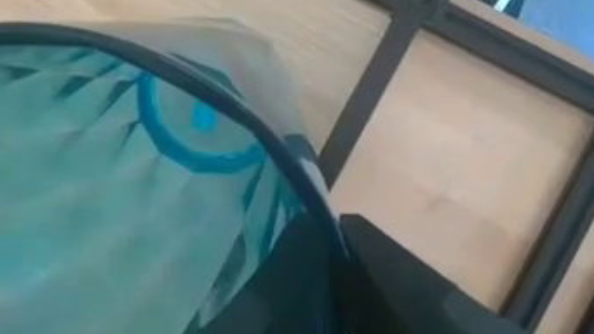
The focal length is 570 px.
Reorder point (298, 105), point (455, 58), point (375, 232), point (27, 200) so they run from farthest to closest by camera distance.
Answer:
point (455, 58)
point (298, 105)
point (27, 200)
point (375, 232)

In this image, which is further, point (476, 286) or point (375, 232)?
point (476, 286)

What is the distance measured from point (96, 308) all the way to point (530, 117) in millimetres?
364

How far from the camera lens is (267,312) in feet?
0.228

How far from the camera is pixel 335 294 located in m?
0.095

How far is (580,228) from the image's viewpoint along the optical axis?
400mm

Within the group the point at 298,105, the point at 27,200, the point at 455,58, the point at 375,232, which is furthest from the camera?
the point at 455,58

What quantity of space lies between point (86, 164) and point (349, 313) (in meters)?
0.095

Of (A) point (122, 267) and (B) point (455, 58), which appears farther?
(B) point (455, 58)

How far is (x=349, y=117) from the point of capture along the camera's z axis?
0.855ft

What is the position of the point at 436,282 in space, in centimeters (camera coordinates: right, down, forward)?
(1.9, 1.6, 8.0)

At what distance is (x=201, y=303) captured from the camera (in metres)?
0.146

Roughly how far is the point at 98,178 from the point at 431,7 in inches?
11.79

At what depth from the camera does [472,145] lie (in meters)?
0.424

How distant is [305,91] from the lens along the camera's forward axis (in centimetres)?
26.6

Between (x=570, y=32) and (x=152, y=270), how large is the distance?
52.15 inches

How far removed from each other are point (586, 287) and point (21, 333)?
39.0 cm

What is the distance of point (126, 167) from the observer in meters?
0.162

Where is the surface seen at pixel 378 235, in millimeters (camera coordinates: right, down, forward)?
(14, 12, 97)

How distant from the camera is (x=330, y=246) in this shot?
3.79 inches

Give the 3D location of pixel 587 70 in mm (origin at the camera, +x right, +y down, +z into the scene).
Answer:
(206, -69, 411)

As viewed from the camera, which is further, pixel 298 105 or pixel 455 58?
pixel 455 58

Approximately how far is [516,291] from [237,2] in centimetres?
29.4
